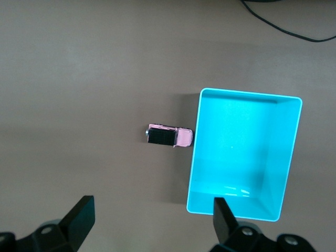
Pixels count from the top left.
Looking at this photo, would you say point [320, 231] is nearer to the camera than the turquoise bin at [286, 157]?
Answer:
No.
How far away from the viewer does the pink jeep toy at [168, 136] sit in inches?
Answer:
21.5 inches.
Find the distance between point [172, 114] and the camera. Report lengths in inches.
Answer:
22.1 inches.
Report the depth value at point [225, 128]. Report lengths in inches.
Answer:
22.0 inches.
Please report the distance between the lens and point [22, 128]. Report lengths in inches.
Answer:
22.9 inches.
